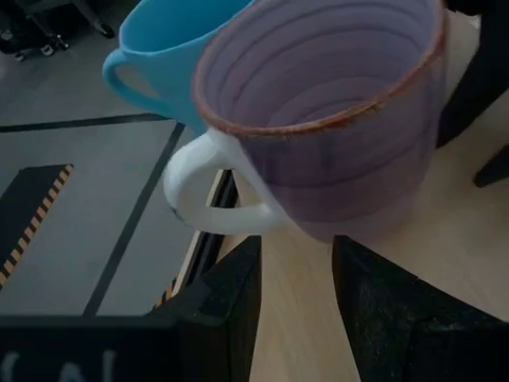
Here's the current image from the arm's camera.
### If I want the jaws centered on the blue mug @ (169,27) vertically in the wrist view, how far up or down do I go, in cm? No need to be exact.
8 up

### How much left-right adjustment before the fingers are lined up with the blue mug @ (169,27), in cm? No need to be exact.
8 to the left

### How far ahead, along the approach direction, is the blue mug @ (169,27) from the gripper fingers, in cm? No need to be exact. Number only.
14

